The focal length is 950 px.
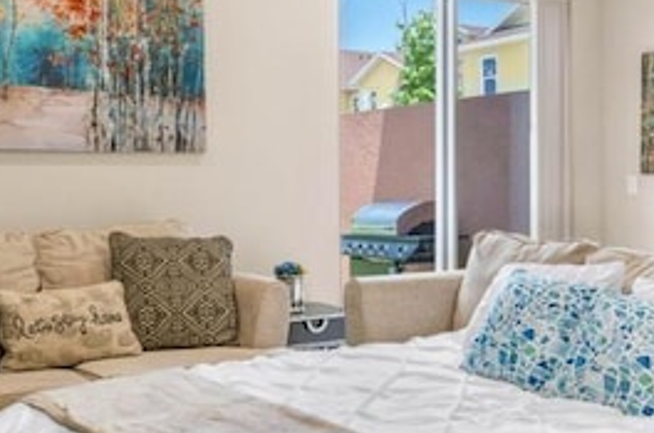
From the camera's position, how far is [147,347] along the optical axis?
3.71 m

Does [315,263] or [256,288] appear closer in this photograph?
[256,288]

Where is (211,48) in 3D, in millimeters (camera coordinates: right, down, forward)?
(-545, -798, 4471)

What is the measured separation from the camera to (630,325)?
8.36 ft

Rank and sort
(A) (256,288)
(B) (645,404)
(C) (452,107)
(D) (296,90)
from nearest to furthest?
(B) (645,404), (A) (256,288), (D) (296,90), (C) (452,107)

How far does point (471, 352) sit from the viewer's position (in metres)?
2.87

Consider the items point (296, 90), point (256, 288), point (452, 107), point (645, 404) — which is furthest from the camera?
point (452, 107)

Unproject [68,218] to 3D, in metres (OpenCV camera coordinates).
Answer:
(-1.12, 0.01, 4.12)

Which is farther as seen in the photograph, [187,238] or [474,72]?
[474,72]

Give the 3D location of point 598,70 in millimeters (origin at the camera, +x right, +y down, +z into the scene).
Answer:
(1720, -929, 5972)

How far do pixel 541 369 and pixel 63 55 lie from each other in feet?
8.20

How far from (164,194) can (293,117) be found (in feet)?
2.58

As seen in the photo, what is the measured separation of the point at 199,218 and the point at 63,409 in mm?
2125

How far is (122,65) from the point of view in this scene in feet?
13.8

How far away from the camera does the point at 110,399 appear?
8.07 feet

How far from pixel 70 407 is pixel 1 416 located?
0.79 feet

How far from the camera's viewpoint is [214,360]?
3609mm

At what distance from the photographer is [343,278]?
16.4 ft

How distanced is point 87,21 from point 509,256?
2.08 m

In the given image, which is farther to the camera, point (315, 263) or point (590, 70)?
point (590, 70)

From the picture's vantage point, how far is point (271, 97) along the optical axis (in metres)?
4.66

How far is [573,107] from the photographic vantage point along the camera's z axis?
5.88 metres

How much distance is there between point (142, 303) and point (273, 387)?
49.1 inches
